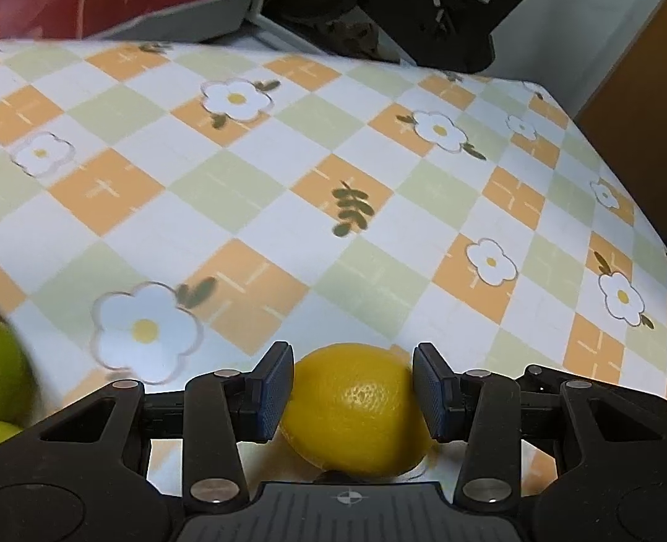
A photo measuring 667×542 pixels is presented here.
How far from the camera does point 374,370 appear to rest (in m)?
0.159

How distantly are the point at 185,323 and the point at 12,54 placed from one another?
0.303m

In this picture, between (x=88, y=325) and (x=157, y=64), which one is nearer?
(x=88, y=325)

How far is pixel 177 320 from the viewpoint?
0.229 meters

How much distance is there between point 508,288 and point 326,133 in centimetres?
18.0

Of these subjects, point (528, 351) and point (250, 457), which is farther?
point (528, 351)

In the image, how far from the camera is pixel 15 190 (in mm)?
235

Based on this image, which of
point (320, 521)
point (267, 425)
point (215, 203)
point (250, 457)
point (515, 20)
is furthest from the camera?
point (515, 20)

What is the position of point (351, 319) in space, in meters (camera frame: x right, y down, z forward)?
(0.010, 0.027, 0.262)

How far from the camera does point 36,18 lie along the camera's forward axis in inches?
24.07

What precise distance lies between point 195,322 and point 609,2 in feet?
4.482

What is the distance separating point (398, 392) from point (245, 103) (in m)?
0.269

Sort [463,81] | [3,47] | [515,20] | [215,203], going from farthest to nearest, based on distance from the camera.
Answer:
[515,20] > [463,81] > [3,47] > [215,203]

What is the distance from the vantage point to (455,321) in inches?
11.07

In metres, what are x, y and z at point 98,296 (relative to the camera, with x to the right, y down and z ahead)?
(-0.124, 0.015, 0.222)

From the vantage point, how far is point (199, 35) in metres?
1.062

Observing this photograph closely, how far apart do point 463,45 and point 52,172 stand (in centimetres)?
108.3

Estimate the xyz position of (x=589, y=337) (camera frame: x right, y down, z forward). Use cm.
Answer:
(19.1, 5.2, 30.7)

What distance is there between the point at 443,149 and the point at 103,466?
370 mm

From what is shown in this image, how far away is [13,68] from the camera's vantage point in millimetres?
290

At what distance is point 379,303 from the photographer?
0.273 meters

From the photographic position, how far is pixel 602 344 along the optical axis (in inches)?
12.06

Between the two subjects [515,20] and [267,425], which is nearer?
[267,425]
